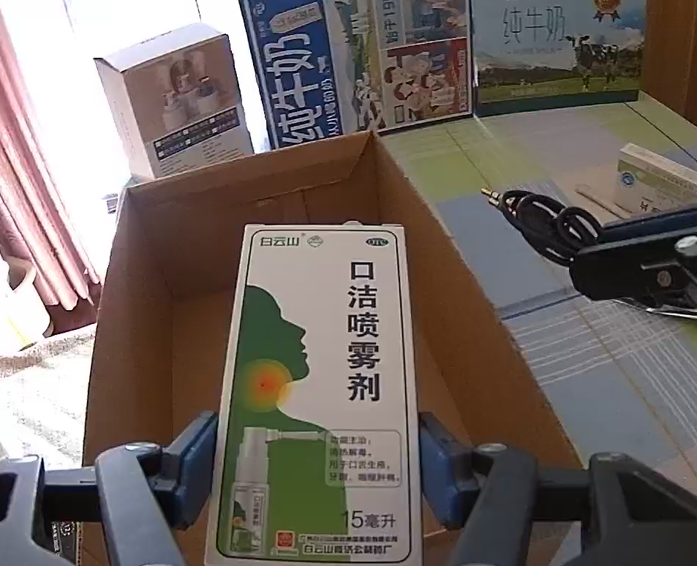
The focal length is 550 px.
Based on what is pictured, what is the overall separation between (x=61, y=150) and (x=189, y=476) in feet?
5.585

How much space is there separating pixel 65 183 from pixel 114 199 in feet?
1.159

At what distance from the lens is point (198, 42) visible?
21.37 inches

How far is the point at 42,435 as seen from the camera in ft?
2.391

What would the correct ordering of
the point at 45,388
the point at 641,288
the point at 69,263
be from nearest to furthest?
1. the point at 641,288
2. the point at 45,388
3. the point at 69,263

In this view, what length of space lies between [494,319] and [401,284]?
0.117 meters

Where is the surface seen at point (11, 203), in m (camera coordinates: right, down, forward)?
(-1.011, -0.244, 1.407)

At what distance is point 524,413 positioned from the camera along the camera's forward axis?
0.821 ft

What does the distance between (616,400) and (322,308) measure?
0.995ft

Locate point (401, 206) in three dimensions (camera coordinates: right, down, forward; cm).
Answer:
(4.0, -5.6, 40.0)

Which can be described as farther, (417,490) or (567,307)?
(567,307)

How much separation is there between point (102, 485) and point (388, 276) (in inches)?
4.25

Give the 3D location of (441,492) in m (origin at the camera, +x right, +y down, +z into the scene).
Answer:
(0.020, 0.044, 0.107)

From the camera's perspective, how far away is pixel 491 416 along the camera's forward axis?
30.1 centimetres

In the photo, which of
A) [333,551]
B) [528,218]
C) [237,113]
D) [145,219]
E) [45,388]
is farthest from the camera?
[45,388]

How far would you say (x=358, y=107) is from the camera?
2.186 feet

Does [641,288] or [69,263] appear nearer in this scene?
[641,288]

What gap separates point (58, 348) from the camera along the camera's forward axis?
868 millimetres

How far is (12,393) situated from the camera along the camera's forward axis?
0.798 m

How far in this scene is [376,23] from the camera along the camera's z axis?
0.599m

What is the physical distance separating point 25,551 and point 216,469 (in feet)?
0.245

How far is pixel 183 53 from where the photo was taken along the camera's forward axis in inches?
21.08

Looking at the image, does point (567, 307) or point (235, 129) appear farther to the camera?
point (235, 129)
